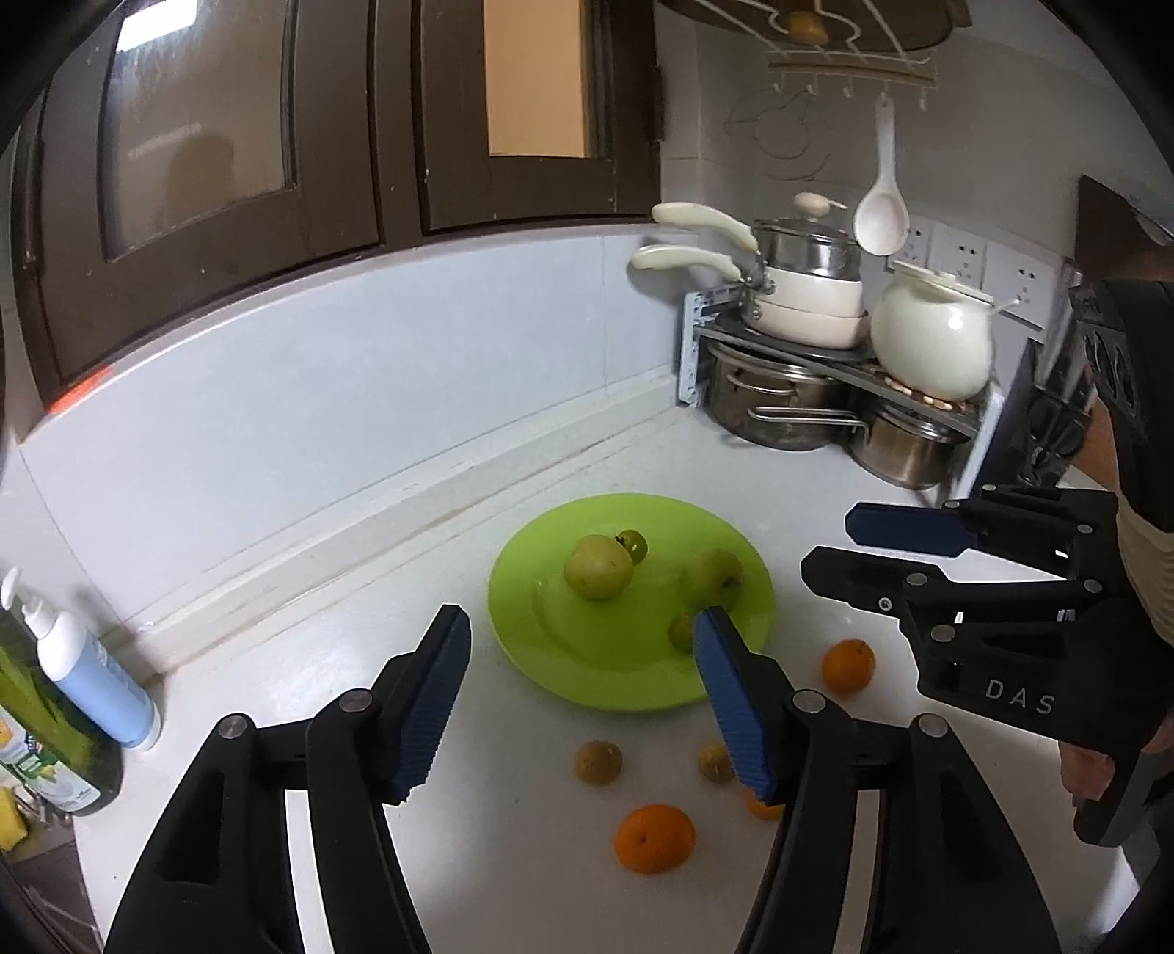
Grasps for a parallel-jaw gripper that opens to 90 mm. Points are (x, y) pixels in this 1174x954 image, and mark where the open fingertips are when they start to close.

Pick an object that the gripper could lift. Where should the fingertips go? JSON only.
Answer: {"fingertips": [[559, 767], [637, 766]]}

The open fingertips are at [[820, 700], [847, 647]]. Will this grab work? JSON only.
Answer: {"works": true}

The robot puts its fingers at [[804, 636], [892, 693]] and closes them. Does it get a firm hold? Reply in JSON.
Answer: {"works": true}

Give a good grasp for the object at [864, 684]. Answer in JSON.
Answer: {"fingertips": [[798, 654], [885, 697]]}

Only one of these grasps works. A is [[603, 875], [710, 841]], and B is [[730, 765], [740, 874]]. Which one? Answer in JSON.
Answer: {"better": "A", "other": "misses"}

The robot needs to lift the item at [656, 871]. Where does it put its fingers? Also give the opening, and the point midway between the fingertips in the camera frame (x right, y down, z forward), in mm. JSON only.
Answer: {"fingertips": [[606, 816], [701, 868]], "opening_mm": 63, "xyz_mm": [39, 191, 193]}

